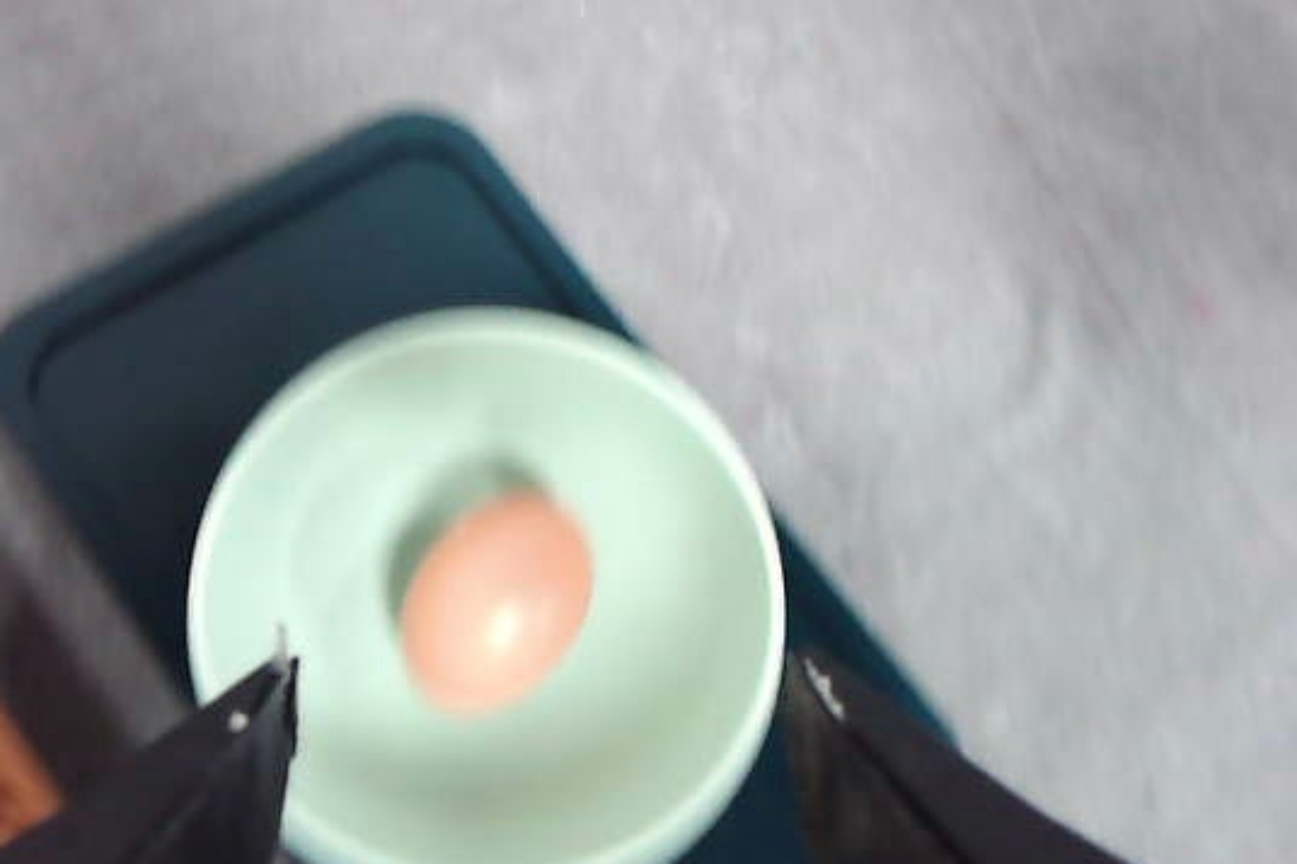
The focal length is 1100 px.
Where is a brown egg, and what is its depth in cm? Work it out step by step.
Pixel: (492, 611)
Endpoints: (421, 689), (570, 516)
Apparent size = √((570 − 421)² + (689 − 516)²) = 228 px
True size ≈ 6.1 cm
Depth = focal length × true size ÷ apparent size = 1100 × 6.1 ÷ 228 = 29.4 cm
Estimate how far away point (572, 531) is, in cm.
30.5
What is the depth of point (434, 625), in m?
0.293
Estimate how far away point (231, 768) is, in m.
0.101
